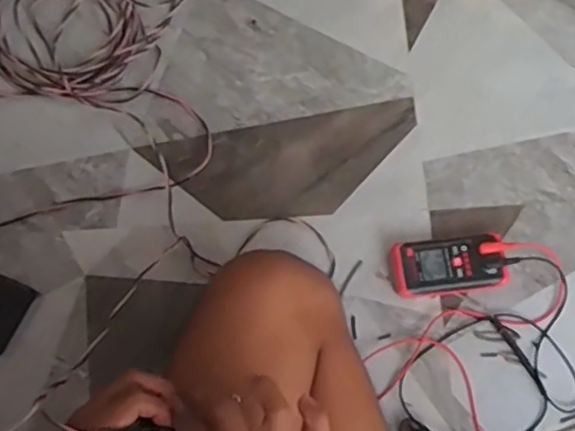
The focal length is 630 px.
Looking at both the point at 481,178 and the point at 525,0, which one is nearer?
the point at 481,178

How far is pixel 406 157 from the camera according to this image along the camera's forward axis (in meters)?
0.74

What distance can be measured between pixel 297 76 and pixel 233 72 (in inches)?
3.20

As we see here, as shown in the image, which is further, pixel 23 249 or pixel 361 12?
pixel 361 12

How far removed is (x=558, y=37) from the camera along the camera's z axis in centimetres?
77.5

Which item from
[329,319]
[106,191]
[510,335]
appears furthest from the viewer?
[106,191]

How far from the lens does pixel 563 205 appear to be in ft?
2.34

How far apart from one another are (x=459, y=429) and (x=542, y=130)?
364mm

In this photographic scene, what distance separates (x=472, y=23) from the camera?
0.80 meters

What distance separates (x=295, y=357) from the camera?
53.5cm

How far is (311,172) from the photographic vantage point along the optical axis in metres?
0.74

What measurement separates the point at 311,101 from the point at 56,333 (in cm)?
39.3

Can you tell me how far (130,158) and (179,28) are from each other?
0.19 metres

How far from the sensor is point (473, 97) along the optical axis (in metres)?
0.76

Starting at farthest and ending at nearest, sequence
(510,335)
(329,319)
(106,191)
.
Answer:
(106,191)
(510,335)
(329,319)

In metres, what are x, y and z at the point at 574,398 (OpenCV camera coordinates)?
(0.296, 0.189, 0.637)

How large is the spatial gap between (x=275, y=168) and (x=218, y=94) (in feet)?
0.41

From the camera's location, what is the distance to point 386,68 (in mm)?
779

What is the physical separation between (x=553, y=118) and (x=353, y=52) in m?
0.26

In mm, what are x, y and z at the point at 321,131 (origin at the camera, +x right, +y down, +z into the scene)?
(41, -101, 756)

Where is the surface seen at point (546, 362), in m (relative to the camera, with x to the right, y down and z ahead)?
(0.273, 0.155, 0.653)

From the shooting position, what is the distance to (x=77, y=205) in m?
0.74
